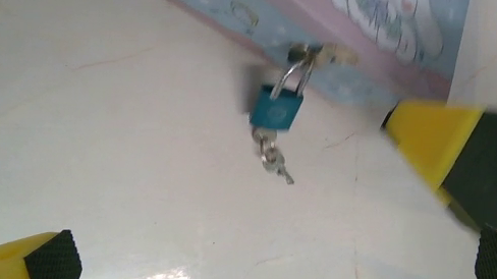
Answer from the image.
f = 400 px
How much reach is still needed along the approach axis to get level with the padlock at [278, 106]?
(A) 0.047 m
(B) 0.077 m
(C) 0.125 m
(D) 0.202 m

C

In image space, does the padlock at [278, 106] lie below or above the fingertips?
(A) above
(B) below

A

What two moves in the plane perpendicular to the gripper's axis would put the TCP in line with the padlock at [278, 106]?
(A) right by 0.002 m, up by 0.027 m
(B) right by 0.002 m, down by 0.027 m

B

